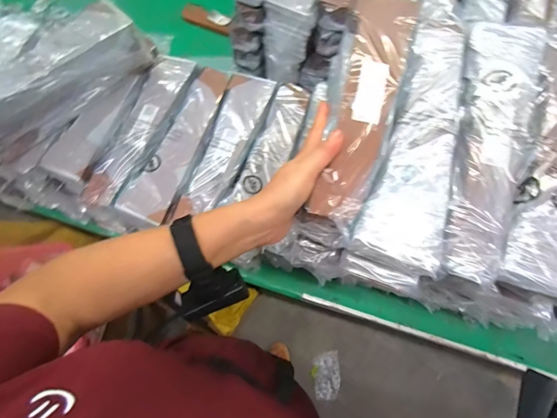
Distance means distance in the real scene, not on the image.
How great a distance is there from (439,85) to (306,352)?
1.092 meters

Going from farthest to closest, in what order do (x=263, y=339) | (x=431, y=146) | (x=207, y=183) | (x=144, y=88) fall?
(x=263, y=339) > (x=144, y=88) > (x=207, y=183) > (x=431, y=146)

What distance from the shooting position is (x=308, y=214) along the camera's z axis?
1.148ft

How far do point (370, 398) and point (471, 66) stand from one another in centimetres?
119.8

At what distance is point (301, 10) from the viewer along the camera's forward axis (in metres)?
0.558

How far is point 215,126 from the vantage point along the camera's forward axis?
23.02 inches

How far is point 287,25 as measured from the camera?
583mm

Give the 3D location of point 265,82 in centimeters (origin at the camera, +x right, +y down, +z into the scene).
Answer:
(-2.4, -22.7, 61.4)

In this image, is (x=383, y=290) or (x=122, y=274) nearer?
(x=122, y=274)

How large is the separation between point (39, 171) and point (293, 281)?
1.646 feet

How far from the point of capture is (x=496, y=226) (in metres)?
0.335

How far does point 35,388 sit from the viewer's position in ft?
0.650

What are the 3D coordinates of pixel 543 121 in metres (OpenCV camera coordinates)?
(0.295, -0.097, 0.375)

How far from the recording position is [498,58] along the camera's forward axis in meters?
0.397

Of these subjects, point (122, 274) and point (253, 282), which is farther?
point (253, 282)

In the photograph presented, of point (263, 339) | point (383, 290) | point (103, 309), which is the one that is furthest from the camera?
point (263, 339)

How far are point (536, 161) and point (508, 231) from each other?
89 millimetres

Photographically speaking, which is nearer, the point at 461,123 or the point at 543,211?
the point at 543,211

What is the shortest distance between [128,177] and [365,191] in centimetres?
39.1

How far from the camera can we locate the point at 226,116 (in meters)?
0.591

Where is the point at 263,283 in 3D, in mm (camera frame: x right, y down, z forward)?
(-32, 159, 710)

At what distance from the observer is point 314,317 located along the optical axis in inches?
48.69

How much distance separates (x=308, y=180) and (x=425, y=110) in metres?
0.160
